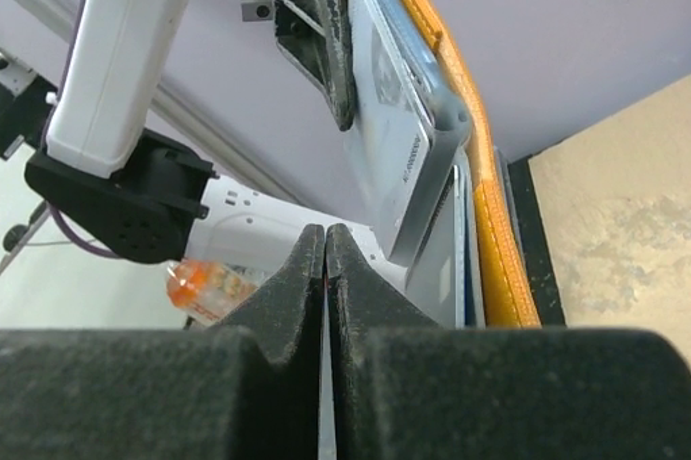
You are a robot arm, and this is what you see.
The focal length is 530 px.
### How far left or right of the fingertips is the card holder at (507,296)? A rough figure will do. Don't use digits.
right by four centimetres

